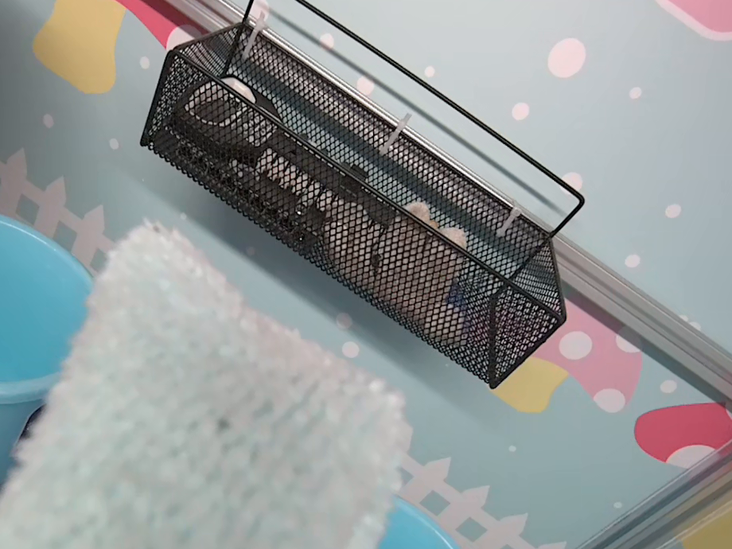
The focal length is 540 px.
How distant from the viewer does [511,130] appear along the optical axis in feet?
1.977

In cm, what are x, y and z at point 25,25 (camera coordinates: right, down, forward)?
(-41.6, -28.4, 61.9)

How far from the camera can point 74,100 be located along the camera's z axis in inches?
25.14

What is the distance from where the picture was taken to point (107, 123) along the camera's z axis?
64.2 centimetres

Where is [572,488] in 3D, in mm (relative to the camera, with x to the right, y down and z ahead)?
(252, 256, 714)

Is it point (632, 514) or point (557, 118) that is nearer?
point (557, 118)

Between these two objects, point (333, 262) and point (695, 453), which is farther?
point (695, 453)

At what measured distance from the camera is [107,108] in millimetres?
637

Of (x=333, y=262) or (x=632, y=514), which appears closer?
(x=333, y=262)

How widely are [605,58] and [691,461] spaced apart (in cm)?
43.2

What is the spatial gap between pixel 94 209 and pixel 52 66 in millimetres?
166

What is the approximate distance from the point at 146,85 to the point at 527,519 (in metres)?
0.708

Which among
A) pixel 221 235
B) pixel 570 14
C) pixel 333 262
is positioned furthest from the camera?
pixel 221 235

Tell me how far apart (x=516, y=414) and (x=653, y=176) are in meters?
0.280

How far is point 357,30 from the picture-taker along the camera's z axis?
0.593m

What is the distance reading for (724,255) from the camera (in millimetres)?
613

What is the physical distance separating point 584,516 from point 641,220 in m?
0.356

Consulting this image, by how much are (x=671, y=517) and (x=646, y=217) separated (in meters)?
0.329

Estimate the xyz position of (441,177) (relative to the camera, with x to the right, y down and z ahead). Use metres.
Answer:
(0.069, -0.088, 0.582)

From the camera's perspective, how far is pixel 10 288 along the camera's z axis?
0.485 metres

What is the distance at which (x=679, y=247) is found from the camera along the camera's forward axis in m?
0.615

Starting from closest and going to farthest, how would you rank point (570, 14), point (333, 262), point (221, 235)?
point (333, 262), point (570, 14), point (221, 235)

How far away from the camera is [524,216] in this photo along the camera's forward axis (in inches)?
22.91
